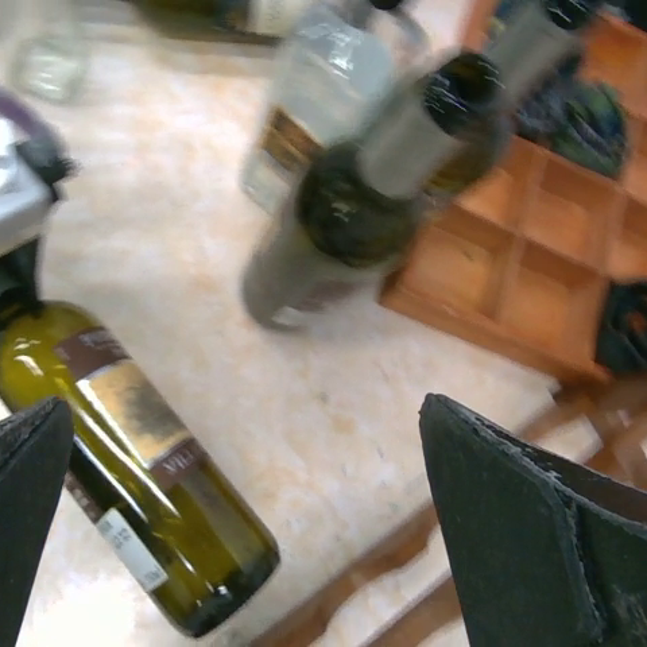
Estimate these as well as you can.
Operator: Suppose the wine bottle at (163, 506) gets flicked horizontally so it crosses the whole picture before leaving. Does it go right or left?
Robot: right
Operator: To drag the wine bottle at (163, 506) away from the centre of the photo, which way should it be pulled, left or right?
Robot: left
